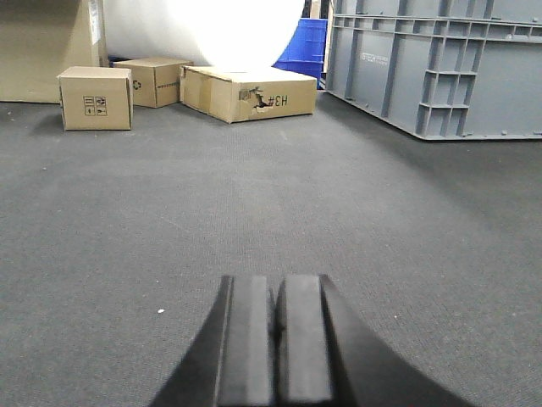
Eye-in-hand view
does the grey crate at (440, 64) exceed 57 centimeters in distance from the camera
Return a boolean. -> true
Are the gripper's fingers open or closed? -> Closed, or very nearly
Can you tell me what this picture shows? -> A dark gripper points out over a plain dark grey surface, with brown cardboard boxes, a large rounded white object, something blue and a grey plastic crate at the far side.
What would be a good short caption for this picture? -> Boxes and crates beyond a dark surface
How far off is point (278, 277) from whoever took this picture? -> 39.3 centimeters
